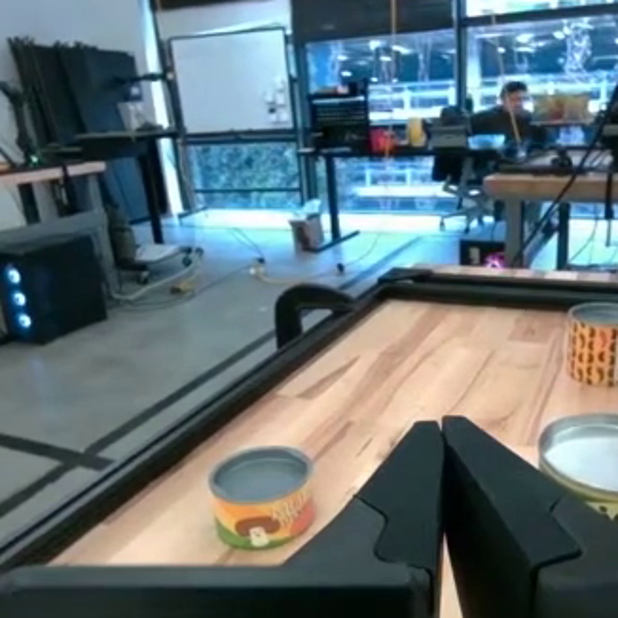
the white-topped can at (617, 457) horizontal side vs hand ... right
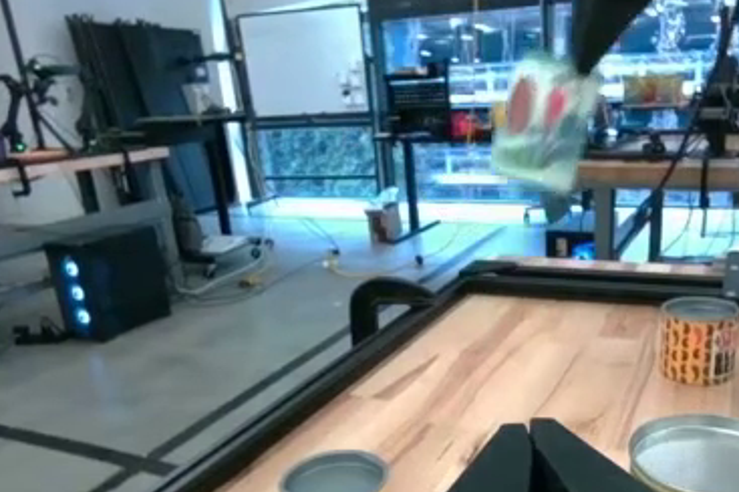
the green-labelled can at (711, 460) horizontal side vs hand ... right
